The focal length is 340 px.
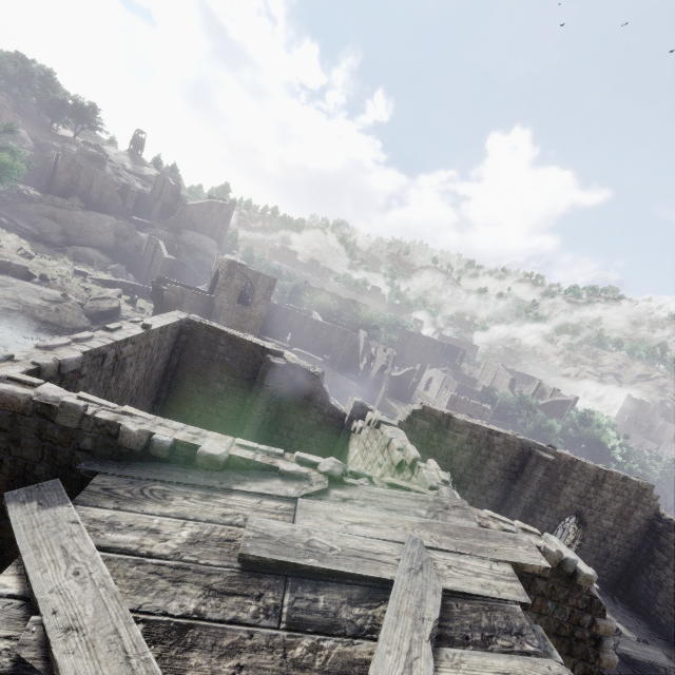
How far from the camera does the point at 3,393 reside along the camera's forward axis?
573cm

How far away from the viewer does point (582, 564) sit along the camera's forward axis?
7875mm

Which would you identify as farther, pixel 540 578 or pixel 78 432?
pixel 540 578

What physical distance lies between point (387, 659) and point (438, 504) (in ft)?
10.4

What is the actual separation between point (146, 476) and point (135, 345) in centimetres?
627

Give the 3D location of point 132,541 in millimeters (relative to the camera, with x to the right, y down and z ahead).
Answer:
(-2944, 2929, 4844)

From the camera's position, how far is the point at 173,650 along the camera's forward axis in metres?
3.76

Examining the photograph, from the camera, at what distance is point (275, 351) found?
15.8 metres

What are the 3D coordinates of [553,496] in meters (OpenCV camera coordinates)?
(12.02, 8.85, 18.81)

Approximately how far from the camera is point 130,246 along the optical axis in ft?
191

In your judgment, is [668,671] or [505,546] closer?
[505,546]

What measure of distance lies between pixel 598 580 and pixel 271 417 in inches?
862

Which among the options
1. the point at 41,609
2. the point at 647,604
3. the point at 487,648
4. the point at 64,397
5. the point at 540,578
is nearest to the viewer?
the point at 41,609

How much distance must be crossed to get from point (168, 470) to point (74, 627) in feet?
8.76

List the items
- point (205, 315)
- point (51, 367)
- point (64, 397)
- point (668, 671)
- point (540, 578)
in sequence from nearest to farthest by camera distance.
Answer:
1. point (64, 397)
2. point (51, 367)
3. point (540, 578)
4. point (668, 671)
5. point (205, 315)

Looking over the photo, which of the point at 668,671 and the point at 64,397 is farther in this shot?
the point at 668,671

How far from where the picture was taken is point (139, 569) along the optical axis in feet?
14.8

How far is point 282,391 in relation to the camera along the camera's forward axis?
1589cm

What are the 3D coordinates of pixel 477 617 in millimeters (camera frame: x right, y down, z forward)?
(1967, 3941, 4750)

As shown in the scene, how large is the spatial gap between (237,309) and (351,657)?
3755cm

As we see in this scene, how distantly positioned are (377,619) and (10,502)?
218 inches

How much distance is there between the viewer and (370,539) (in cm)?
550

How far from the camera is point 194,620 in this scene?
407cm
